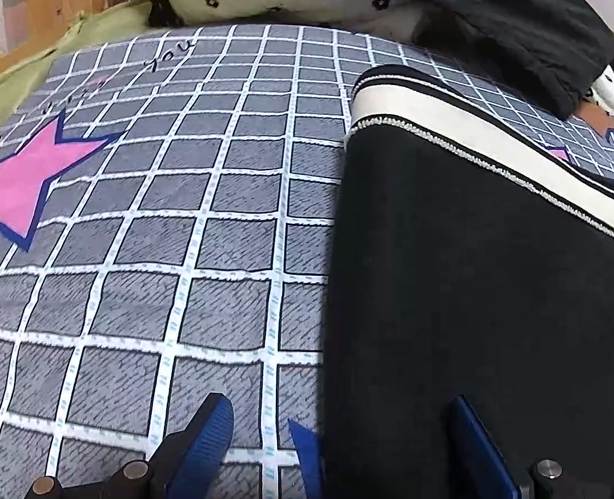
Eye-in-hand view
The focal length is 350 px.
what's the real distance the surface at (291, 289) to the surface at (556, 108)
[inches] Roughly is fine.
18
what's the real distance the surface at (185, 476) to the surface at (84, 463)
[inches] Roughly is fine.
2
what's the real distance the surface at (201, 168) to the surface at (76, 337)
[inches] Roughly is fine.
5
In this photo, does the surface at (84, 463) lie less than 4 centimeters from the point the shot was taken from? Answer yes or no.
No
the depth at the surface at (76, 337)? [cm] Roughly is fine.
13
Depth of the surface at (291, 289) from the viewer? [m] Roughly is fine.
0.15
